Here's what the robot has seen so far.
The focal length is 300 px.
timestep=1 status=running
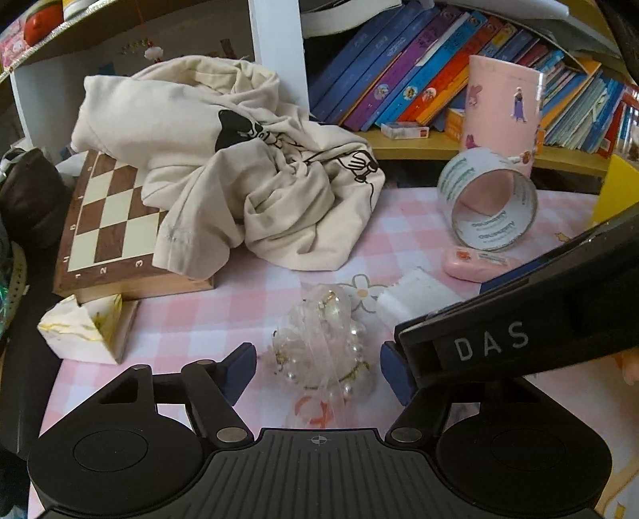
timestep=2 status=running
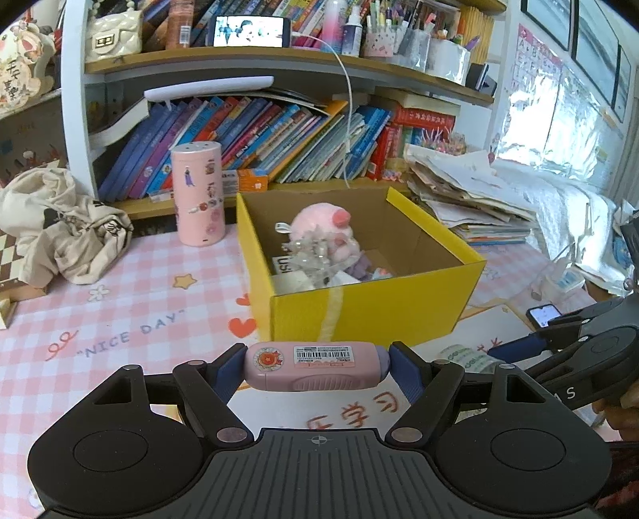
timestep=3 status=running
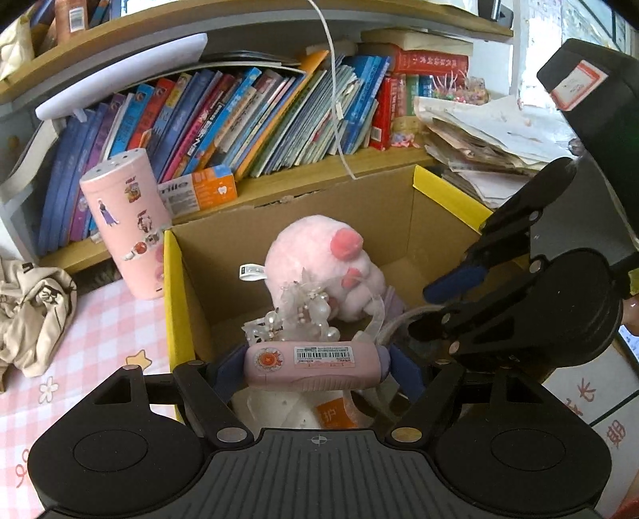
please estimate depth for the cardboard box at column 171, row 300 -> 15.4 cm
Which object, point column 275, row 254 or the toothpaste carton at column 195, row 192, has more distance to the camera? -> the toothpaste carton at column 195, row 192
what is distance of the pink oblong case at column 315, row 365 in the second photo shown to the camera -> 13.2 cm
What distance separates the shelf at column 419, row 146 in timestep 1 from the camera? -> 31.5 cm
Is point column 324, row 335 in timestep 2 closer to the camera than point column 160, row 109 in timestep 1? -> no
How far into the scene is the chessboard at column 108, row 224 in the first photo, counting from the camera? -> 19.3 cm
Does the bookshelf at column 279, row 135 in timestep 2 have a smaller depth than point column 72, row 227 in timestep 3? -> no
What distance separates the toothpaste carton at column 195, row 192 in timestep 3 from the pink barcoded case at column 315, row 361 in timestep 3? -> 32.6 cm
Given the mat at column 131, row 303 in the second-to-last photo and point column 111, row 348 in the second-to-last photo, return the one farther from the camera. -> the mat at column 131, row 303 in the second-to-last photo
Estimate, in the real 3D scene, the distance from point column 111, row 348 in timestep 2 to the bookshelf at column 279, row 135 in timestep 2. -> 49.8 cm
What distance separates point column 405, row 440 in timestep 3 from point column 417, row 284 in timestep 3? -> 27.4 cm
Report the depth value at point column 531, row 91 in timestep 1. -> 17.7 cm
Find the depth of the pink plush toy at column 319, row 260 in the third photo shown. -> 21.1 cm
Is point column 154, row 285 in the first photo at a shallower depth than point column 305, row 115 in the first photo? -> yes
